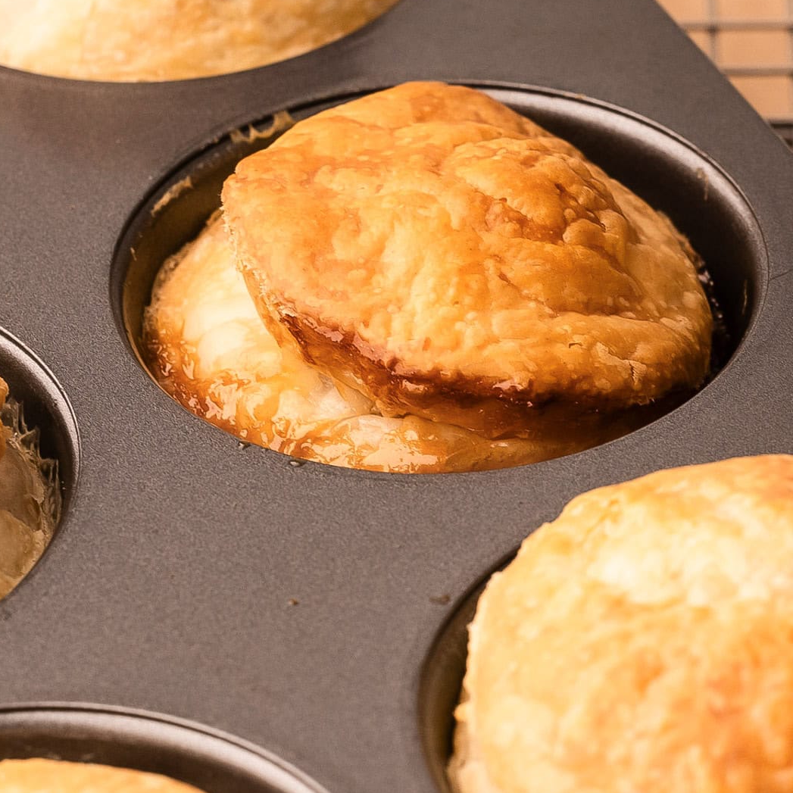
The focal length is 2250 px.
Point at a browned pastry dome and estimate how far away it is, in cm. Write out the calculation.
Pixel: (428, 292)
Endpoints: (154, 292), (706, 300)
Apparent size = sqrt((706 - 154)^2 + (300 - 292)^2) = 552 px
Real size: about 6.0 cm
Distance from the camera = focal length * real size / apparent size = 2250 * 6.0 / 552 = 24.5 cm
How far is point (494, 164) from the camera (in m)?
0.250
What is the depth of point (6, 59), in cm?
28.9
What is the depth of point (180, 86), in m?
0.281
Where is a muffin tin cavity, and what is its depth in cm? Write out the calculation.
Pixel: (564, 119)
Endpoints: (134, 217), (744, 201)
Apparent size = sqrt((744 - 134)^2 + (217 - 201)^2) = 610 px
Real size: about 7.4 cm
Distance from the camera = focal length * real size / apparent size = 2250 * 7.4 / 610 = 27.3 cm
